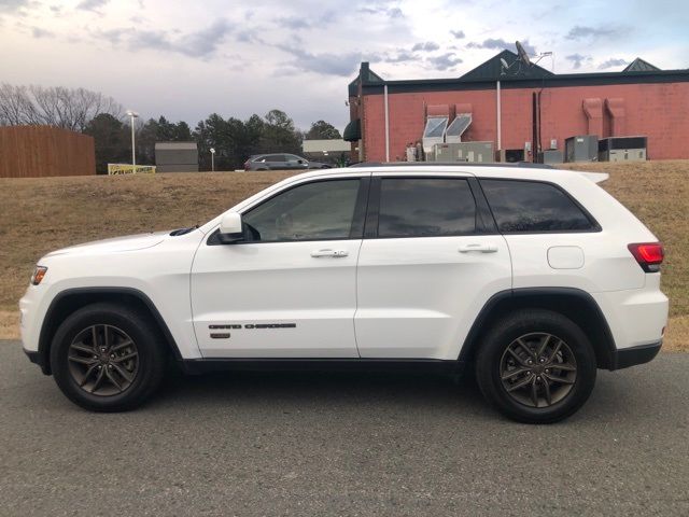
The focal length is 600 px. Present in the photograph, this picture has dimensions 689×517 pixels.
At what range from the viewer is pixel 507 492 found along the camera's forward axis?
10.8 ft

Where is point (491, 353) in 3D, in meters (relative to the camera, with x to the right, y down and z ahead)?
(1.02, 0.66, 4.14)

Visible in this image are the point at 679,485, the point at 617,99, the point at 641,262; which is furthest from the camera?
the point at 617,99

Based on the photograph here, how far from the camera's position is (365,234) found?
4.27m

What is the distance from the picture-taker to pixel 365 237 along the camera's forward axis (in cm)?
425

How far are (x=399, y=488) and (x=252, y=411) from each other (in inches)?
60.2

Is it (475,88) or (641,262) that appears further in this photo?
(475,88)

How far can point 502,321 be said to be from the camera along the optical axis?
417 cm

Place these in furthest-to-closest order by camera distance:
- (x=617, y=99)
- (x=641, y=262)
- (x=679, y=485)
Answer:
1. (x=617, y=99)
2. (x=641, y=262)
3. (x=679, y=485)

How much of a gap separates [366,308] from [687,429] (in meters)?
2.36

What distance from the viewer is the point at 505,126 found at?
3088cm

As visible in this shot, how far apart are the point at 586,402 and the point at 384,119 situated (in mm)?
27431

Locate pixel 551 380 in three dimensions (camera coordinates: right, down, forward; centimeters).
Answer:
(146, 86, 418)

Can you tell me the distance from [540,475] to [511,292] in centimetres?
120

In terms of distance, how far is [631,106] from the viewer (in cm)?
3058

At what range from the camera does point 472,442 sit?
12.9ft

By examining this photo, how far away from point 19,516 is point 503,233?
133 inches

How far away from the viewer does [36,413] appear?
4512mm

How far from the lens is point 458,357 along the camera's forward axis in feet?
13.7

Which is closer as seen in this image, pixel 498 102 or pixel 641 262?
pixel 641 262

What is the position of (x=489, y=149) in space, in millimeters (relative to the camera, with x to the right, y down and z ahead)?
(5273, -3979, 21688)

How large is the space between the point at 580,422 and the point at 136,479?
9.86ft
